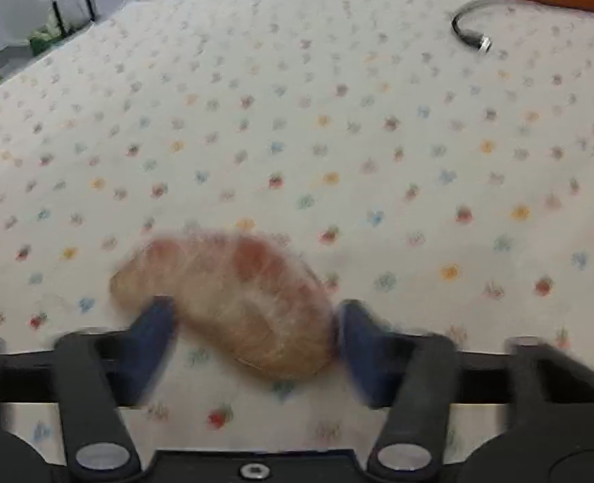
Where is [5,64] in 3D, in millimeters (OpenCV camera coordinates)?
(-1539, -910, 2285)

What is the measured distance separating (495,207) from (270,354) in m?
0.119

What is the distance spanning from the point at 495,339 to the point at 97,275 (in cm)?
15.9

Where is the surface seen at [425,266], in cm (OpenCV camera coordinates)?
(4.9, 1.0, 19.4)

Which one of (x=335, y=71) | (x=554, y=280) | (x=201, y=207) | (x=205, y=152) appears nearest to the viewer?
(x=554, y=280)

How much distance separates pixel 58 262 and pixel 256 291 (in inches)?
4.09

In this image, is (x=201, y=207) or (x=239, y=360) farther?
(x=201, y=207)

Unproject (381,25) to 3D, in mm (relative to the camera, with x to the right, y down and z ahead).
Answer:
(68, -164, 368)

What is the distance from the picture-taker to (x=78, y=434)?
6.2 cm

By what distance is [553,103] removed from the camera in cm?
26.9

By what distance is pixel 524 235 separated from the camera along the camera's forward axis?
19.9 cm

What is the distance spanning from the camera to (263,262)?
178 millimetres

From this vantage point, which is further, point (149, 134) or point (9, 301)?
point (149, 134)

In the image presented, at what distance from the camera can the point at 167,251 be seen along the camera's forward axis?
188 mm

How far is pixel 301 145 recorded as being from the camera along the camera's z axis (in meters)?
0.262

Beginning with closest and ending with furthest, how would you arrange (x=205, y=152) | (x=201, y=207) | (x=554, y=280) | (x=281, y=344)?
(x=281, y=344) < (x=554, y=280) < (x=201, y=207) < (x=205, y=152)

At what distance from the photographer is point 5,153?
289 mm

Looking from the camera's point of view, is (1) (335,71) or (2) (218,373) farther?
(1) (335,71)

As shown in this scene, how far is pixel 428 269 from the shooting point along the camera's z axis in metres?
0.193

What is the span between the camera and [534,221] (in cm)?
20.4

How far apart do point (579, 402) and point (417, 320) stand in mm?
103

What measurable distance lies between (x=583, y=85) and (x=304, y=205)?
0.206 m

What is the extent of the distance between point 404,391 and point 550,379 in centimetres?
2.8
